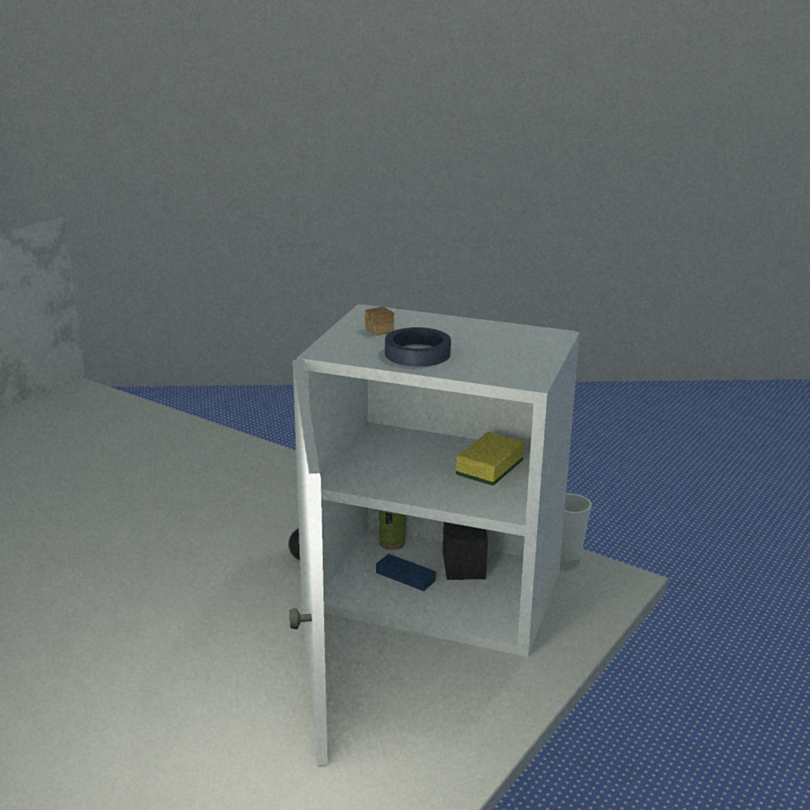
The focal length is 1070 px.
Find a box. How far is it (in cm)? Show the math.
Position in the image: (464, 552)
Endpoints: (442, 550), (487, 552)
Apparent size = sqrt((487 - 442)**2 + (552 - 550)**2) = 45 px
True size ~ 7.6 cm
Distance from the camera = focal length * true size / apparent size = 1070 * 7.6 / 45 = 180.7 cm
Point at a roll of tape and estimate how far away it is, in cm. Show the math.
Position in the image: (417, 354)
Endpoints: (385, 347), (450, 347)
Apparent size = 450 - 385 = 65 px
True size ~ 9.7 cm
Distance from the camera = focal length * true size / apparent size = 1070 * 9.7 / 65 = 159.7 cm
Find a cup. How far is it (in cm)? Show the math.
Position in the image: (574, 526)
Endpoints: (573, 560), (578, 495)
Apparent size = sqrt((578 - 573)**2 + (560 - 495)**2) = 65 px
True size ~ 11.6 cm
Distance from the camera = focal length * true size / apparent size = 1070 * 11.6 / 65 = 191.0 cm
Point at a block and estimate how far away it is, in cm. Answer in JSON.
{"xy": [379, 321], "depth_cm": 167.3}
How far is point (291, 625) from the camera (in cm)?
137.5
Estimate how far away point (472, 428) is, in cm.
183.4
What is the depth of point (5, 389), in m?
2.47
